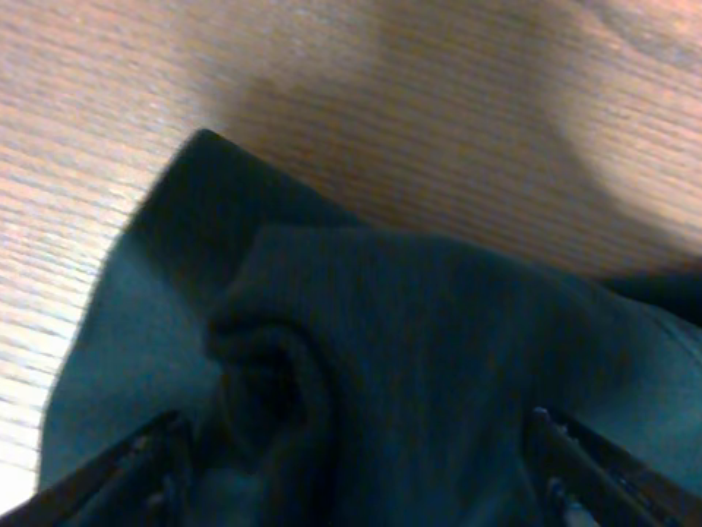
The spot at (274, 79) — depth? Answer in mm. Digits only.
134
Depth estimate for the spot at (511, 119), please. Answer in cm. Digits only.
14.0
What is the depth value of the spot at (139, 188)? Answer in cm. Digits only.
13.8
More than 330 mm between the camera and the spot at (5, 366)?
No.
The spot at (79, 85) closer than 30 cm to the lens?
Yes.
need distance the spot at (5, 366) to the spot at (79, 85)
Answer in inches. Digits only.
3.5
